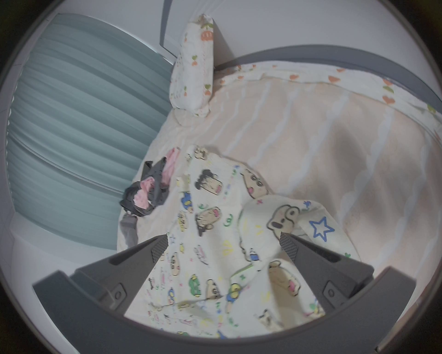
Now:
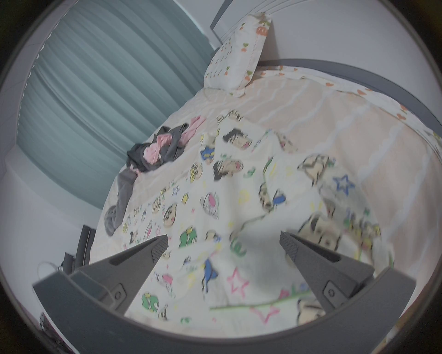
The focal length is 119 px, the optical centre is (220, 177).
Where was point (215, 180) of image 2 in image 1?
[199, 233]
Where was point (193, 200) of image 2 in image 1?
[188, 249]
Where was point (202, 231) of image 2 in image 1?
[203, 279]
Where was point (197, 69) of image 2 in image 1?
[162, 90]
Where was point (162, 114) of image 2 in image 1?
[144, 145]
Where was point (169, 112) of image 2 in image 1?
[149, 141]
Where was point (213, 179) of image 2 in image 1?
[198, 233]
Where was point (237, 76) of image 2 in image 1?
[197, 95]
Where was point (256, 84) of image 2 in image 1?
[218, 97]
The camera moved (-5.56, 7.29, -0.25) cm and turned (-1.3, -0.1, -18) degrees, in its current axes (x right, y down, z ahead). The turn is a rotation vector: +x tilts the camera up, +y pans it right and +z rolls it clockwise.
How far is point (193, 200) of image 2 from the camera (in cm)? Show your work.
In image 1: (188, 249)
Lens distortion: too large to triangulate
Depth ≈ 22.8 cm
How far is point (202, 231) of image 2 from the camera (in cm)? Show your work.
In image 1: (203, 279)
Lens distortion: too large to triangulate
Depth ≈ 17.9 cm
